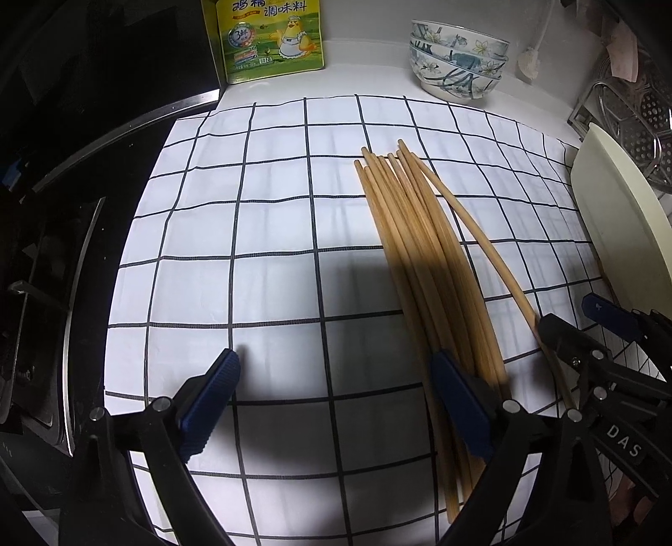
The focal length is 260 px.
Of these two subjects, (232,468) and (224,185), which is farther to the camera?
(224,185)

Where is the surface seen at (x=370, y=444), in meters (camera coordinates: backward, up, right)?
(-0.103, -0.077, 0.017)

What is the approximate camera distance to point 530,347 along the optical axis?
122 mm

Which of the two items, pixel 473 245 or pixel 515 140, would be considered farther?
pixel 515 140

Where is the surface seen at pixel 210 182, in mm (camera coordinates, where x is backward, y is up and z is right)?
(-153, 68, -86)

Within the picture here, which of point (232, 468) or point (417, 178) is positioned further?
point (417, 178)

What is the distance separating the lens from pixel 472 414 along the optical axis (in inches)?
2.78

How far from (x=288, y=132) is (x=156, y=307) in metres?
0.16

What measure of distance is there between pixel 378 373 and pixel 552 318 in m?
0.10

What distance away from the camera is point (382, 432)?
0.11m

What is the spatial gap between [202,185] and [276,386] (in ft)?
0.46

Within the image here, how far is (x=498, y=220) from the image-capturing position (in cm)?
15.7

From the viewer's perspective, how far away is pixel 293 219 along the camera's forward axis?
148mm

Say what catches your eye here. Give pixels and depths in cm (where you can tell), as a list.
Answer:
- white checked cloth (252, 234): 14.1 cm
- yellow seasoning pouch (269, 37)
- metal rack (634, 122)
- black stove (62, 209)

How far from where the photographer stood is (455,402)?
0.08m

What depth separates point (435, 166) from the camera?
0.17 meters

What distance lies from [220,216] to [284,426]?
0.12 metres

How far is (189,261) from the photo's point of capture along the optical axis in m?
0.13
